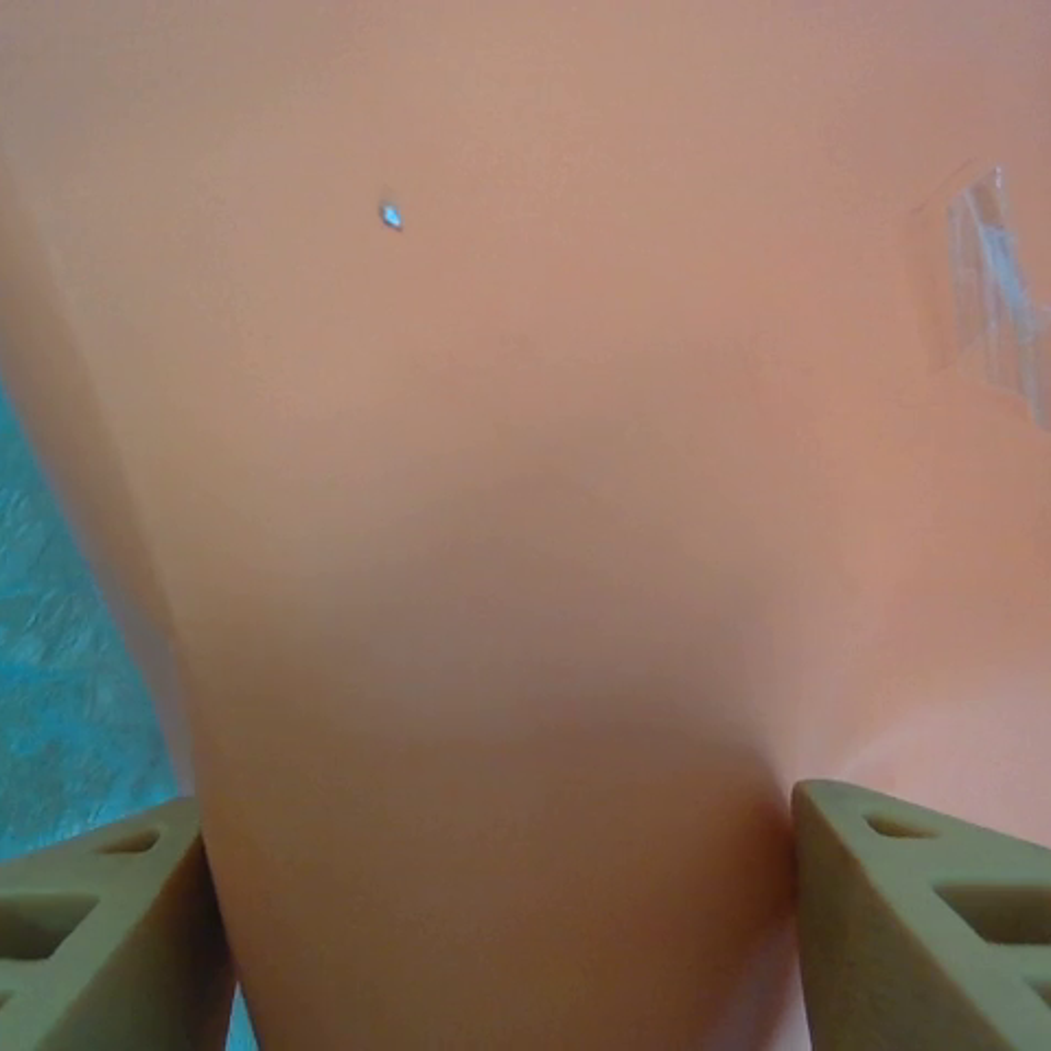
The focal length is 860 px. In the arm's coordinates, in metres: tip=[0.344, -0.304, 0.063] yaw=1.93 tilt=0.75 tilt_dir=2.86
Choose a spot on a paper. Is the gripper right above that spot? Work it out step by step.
Paper: at (535, 548)
Spot straight below the gripper: (508, 831)
Gap right in the picture ≈ -0.007 m (measured parallel to the ground, though from here the point appears right of the landing spot)
Gap up in the picture ≈ 0.030 m
Picture right, in the arm's axes = (cos(yaw), sin(yaw)) = (cos(1.93), sin(1.93)) = (-0.352, 0.936)
Picture up, in the arm's axes = (-sin(yaw), cos(yaw)) = (-0.936, -0.352)
Move = gap right × picture right + gap up × picture up = -0.007 × (-0.352, 0.936) + 0.030 × (-0.936, -0.352) = (-0.026, -0.017) m
Goal = tip + move = (0.344, -0.304) + (-0.026, -0.017) = (0.318, -0.321) m
Distance to move = √((-0.026)² + (-0.017)²) = 0.031 m
Lined up (within 0.02 m)? 0.031 ≥ 0.02, so no
